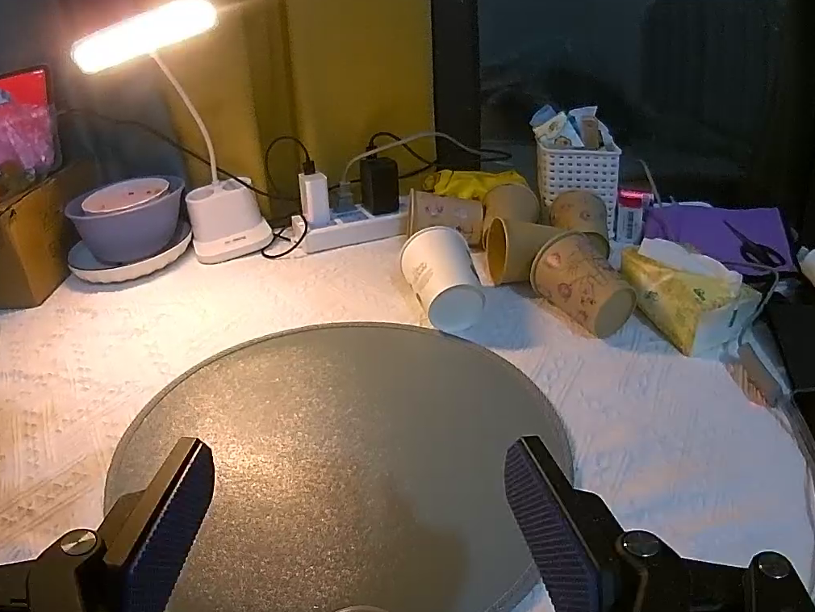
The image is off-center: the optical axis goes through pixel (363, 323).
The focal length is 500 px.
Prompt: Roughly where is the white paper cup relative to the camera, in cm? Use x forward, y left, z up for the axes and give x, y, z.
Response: (40.4, -6.6, 2.9)

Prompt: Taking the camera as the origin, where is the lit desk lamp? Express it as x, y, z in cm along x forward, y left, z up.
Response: (60.5, 17.5, 9.7)

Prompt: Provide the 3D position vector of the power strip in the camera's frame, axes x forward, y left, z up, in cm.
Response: (58.7, 2.1, 9.6)

